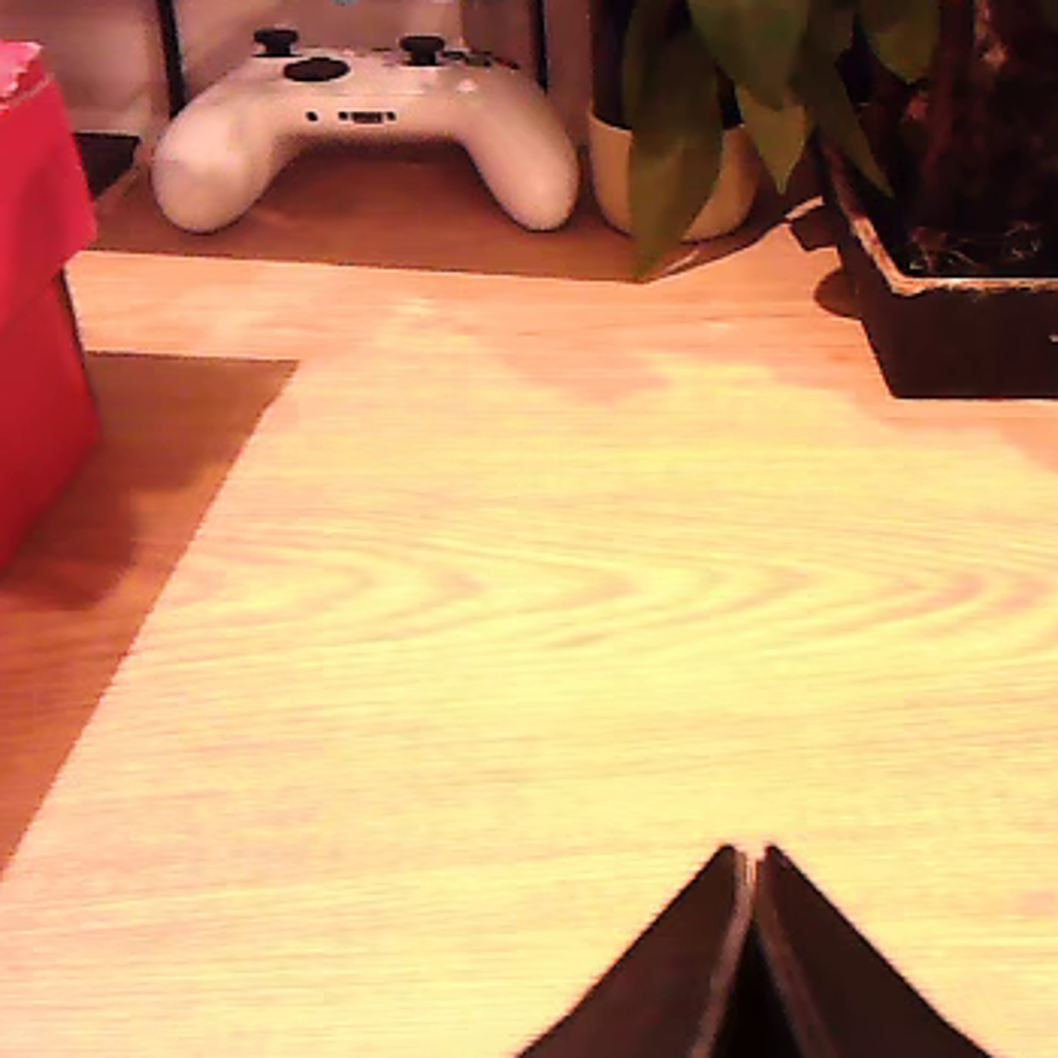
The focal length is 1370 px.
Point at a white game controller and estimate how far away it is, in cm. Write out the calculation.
Position in the image: (291, 104)
Endpoints: (167, 132), (563, 128)
Size in the image = sqrt((563 - 167)^2 + (132 - 128)^2) = 396 px
Actual size ≈ 14.5 cm
Distance from the camera = focal length * actual size / size in the image = 1370 * 14.5 / 396 = 50.2 cm
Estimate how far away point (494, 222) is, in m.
0.542
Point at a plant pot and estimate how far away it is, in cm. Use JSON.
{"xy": [947, 334], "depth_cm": 42.4}
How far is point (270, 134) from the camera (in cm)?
52.4
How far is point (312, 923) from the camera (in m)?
0.272
